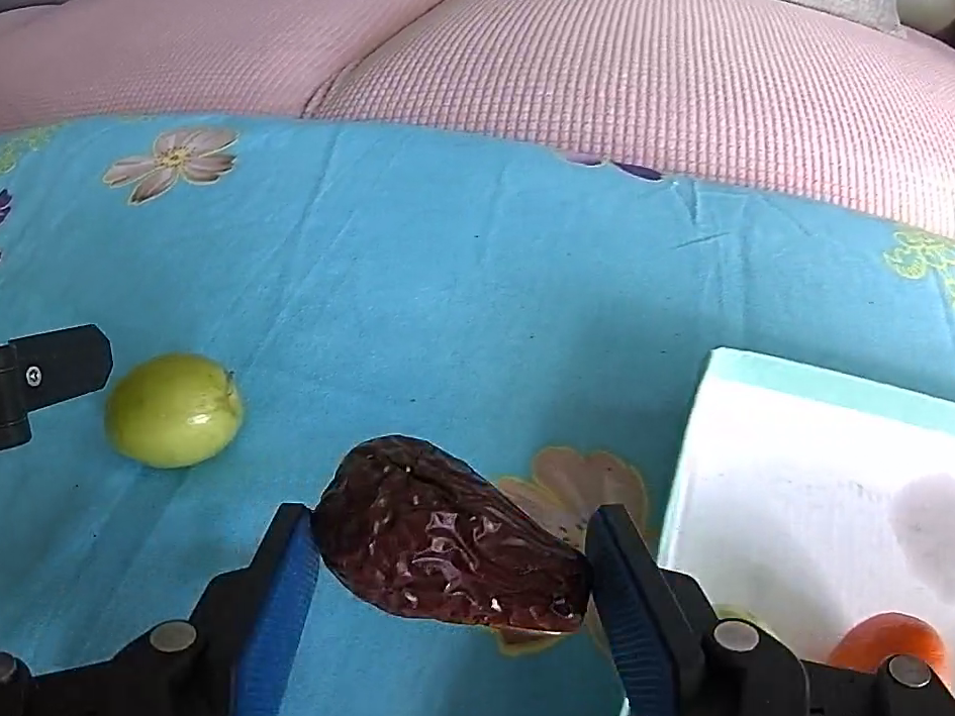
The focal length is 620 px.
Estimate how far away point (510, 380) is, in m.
0.219
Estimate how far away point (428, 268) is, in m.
0.256
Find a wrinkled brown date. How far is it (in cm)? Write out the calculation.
Pixel: (412, 528)
Edges: (420, 616), (492, 485)
Size in the image = √((492 − 420)² + (616 − 485)²) = 149 px
Actual size ≈ 2.8 cm
Depth = focal length × actual size / size in the image = 620 × 2.8 / 149 = 11.7 cm
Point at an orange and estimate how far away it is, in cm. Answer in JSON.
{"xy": [879, 637], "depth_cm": 11.6}
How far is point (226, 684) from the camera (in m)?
0.067
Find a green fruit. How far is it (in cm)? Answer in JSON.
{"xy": [177, 410], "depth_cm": 18.5}
